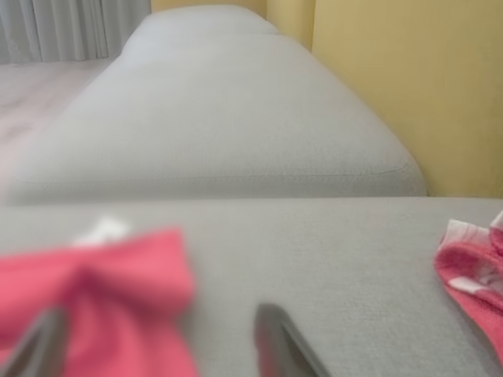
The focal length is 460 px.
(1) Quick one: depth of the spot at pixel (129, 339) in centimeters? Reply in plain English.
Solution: 20.5 centimetres, roughly.
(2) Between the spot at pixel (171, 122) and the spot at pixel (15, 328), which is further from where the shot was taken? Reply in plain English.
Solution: The spot at pixel (171, 122) is deeper.
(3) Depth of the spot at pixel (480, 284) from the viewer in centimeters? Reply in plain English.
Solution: About 27.5 centimetres.
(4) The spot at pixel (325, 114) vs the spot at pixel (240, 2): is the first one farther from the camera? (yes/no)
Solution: no
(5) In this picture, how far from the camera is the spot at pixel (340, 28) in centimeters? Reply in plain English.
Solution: That's 123.5 centimetres.
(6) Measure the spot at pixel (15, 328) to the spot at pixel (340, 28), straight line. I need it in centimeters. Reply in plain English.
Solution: Approximately 116.4 centimetres.
